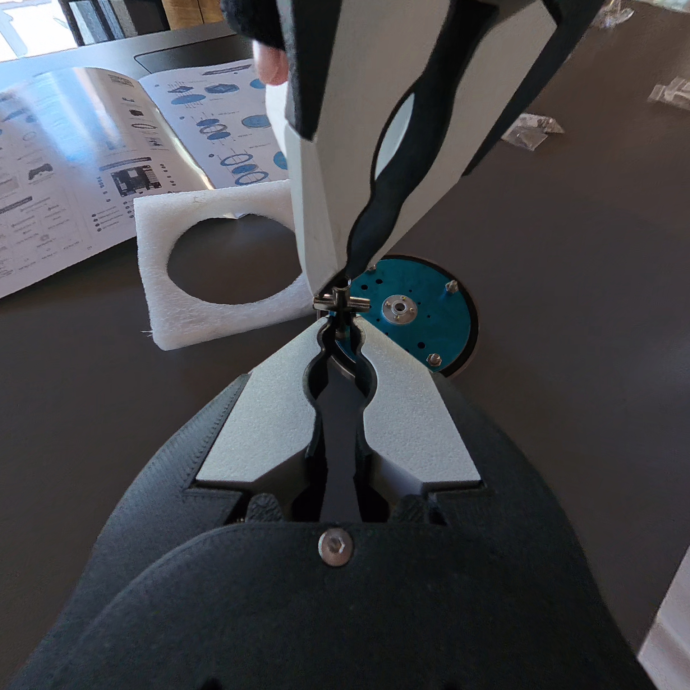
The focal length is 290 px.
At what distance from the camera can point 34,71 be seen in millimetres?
351

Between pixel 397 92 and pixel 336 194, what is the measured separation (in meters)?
0.027

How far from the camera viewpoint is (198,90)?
0.338 metres

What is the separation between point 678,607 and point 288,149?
9.49 inches

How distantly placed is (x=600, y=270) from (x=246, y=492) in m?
0.289

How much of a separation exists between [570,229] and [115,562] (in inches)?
13.20

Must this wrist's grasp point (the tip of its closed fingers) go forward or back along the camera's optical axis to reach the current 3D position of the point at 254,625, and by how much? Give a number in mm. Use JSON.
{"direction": "back", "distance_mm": 111}

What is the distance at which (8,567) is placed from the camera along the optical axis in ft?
0.413

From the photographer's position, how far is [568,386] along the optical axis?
7.01 inches

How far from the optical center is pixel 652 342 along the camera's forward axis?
7.72 inches

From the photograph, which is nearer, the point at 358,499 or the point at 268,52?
the point at 268,52

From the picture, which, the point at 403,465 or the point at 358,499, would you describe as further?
the point at 358,499

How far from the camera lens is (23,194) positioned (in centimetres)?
23.0

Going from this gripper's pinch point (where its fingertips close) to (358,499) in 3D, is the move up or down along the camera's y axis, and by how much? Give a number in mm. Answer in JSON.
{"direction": "down", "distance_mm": 91}

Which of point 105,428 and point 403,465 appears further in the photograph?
point 105,428

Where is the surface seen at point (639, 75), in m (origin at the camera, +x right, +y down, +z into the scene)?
(0.418, -0.382, 0.411)

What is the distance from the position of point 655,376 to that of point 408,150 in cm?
21.4

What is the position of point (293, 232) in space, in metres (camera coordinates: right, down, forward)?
(-0.039, -0.087, 0.223)

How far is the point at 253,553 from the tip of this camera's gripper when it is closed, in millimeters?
116

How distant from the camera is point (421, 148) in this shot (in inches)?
3.70

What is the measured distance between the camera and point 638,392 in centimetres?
17.8

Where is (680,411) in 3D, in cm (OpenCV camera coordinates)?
(20.0, 4.0, 17.3)

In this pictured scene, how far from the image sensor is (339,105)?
68mm

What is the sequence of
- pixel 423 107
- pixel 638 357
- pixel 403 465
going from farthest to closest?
pixel 638 357 > pixel 423 107 > pixel 403 465

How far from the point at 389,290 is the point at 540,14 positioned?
4.61 inches

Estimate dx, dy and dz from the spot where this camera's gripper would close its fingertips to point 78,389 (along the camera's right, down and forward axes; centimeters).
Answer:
(-15.1, 4.0, 1.2)

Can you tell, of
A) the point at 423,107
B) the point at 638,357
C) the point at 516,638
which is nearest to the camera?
the point at 516,638
